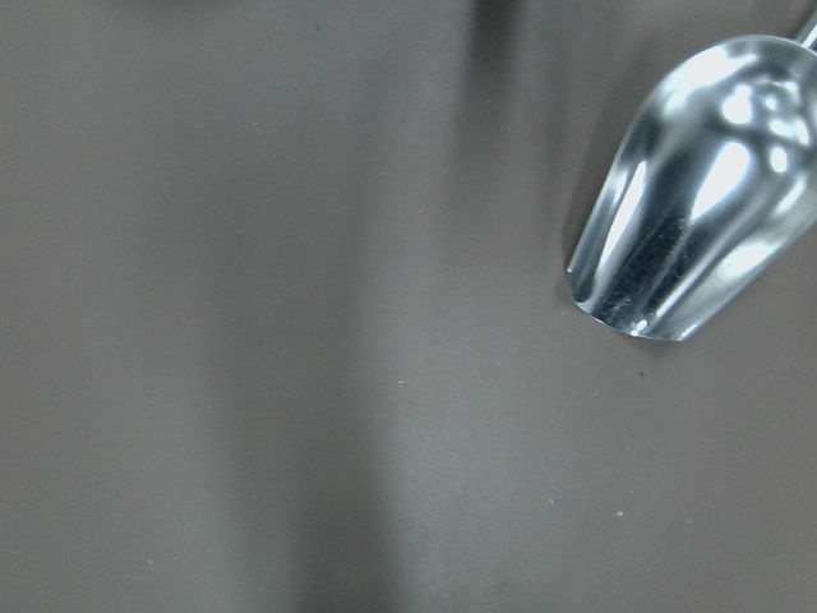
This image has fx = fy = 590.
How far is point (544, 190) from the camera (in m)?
0.31
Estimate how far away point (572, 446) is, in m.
0.32
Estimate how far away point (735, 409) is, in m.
0.32
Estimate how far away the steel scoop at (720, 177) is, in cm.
26.9
